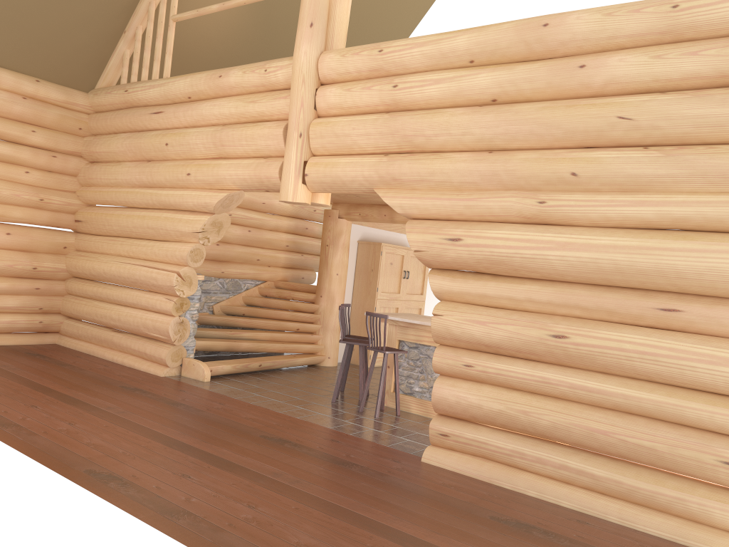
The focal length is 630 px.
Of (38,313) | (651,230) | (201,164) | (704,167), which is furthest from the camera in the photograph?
(38,313)

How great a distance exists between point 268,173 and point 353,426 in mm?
3342

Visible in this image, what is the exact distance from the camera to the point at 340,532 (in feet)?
14.6

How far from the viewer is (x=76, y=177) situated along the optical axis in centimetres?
1099

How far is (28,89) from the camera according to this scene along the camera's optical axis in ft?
33.3

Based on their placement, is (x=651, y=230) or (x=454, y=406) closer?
(x=651, y=230)

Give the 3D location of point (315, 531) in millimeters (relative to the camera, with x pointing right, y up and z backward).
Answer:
(-342, -1807, -4422)

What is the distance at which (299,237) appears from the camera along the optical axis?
1286cm

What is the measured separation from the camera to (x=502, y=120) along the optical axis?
616 cm

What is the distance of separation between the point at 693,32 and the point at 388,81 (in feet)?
10.2

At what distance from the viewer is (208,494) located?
4887 mm

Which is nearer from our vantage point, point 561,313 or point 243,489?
point 243,489

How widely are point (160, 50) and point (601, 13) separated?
7.12 metres

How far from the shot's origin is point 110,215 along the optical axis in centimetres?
1034

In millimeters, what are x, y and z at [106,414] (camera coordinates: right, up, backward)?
(-2800, -1525, -6849)

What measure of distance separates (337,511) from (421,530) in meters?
0.66

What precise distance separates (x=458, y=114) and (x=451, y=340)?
2311mm

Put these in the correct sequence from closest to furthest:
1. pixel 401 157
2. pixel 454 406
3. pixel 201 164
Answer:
pixel 454 406 → pixel 401 157 → pixel 201 164

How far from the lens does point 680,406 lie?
5.06m

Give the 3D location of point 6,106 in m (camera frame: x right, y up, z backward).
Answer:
(-5.62, 2.62, -9.90)

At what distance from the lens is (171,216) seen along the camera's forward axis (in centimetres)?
945

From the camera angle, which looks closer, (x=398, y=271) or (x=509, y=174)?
(x=509, y=174)

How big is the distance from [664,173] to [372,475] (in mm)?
3643
